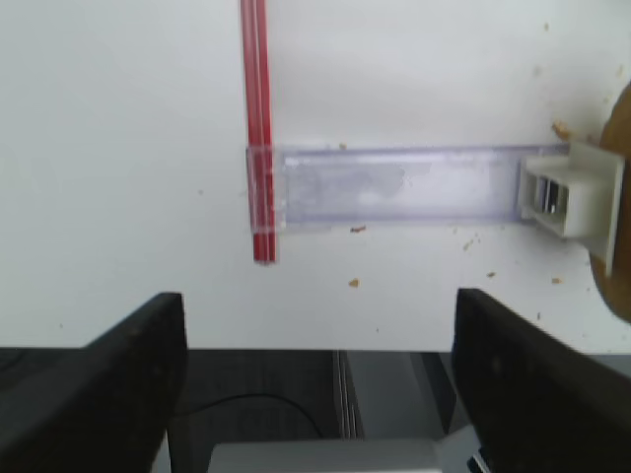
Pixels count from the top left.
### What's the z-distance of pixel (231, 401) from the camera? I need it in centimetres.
It's roughly 118.9 cm from the lens.

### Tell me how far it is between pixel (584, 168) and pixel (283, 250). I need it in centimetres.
Estimated: 13.2 cm.

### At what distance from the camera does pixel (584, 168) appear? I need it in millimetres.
Pixel (584, 168) sits about 189 mm away.

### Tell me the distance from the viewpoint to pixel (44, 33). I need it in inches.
The camera is 8.2 in from pixel (44, 33).

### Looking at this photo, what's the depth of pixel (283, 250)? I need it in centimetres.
Around 23.3 cm.

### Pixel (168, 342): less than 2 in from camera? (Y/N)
N

